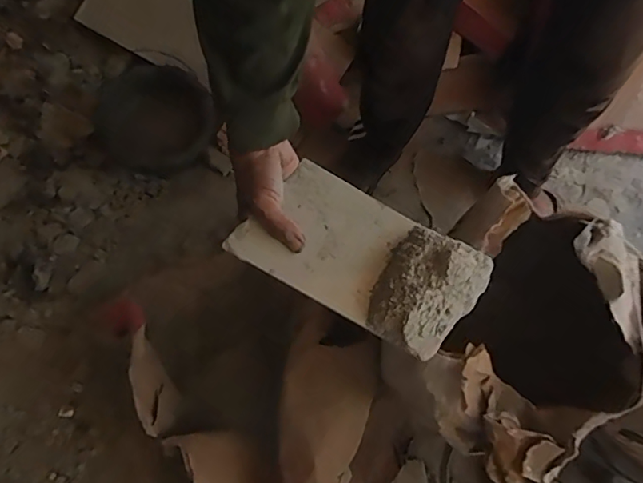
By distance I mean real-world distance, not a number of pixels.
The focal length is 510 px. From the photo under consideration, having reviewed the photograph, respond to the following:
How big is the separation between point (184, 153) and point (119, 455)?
2.086 ft

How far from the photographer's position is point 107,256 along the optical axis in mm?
1117

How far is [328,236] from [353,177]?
67.8 centimetres

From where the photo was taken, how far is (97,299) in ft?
3.490

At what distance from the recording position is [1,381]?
103.9cm

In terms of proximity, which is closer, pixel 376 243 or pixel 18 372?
pixel 376 243

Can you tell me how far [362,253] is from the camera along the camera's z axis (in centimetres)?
51.0

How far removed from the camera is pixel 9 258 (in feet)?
3.710

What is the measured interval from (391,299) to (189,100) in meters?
0.901

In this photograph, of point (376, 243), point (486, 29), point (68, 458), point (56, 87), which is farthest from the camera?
point (56, 87)

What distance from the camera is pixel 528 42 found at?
3.748 ft

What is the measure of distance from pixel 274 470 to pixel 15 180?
88.7 centimetres

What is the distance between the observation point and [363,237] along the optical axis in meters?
0.514

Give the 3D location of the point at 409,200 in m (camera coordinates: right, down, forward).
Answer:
(0.208, -0.097, 1.189)

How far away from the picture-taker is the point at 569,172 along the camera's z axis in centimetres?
117.2

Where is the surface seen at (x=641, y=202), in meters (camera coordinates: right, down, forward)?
(0.717, -0.087, 1.132)

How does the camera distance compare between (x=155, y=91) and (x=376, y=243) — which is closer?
(x=376, y=243)

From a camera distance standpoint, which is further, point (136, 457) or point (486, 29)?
point (486, 29)

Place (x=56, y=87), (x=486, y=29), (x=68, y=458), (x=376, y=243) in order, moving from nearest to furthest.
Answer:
(x=376, y=243) < (x=68, y=458) < (x=486, y=29) < (x=56, y=87)

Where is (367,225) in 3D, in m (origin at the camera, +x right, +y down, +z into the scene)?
(0.047, -0.016, 0.519)

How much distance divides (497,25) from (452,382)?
0.907 metres

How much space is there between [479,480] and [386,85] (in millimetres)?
756

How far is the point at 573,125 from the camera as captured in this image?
0.839 meters
